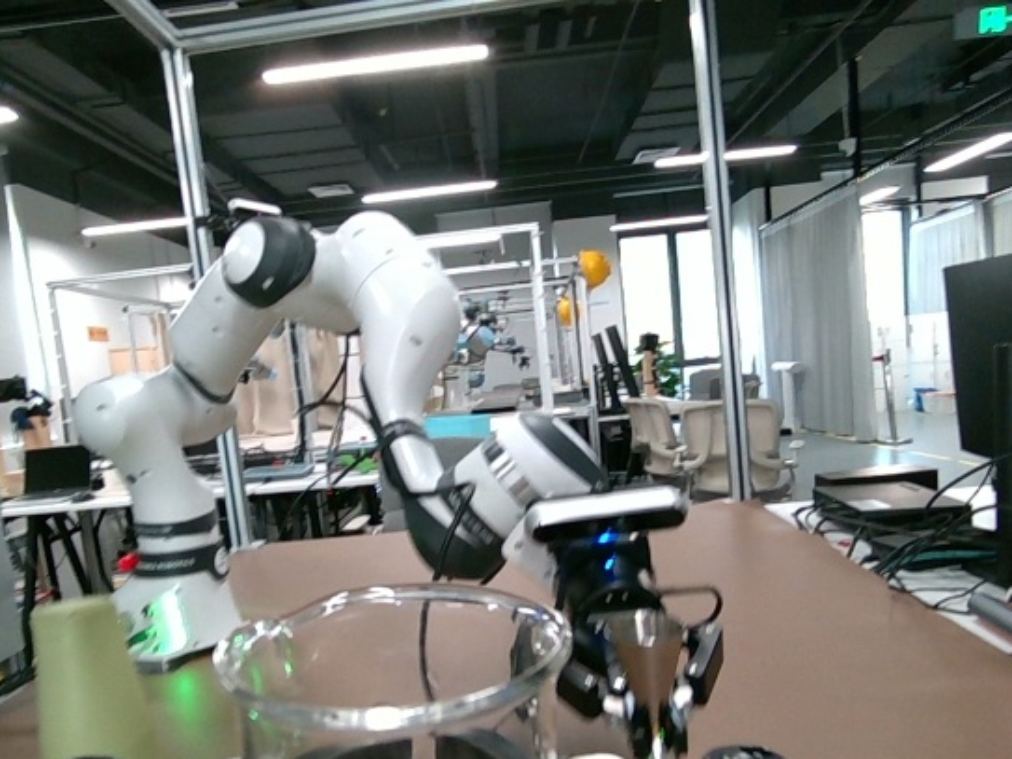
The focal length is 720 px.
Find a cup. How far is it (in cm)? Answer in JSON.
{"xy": [399, 756], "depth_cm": 9.9}
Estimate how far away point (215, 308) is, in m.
0.88
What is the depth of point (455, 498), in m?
0.63
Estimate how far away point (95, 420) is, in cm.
89.1
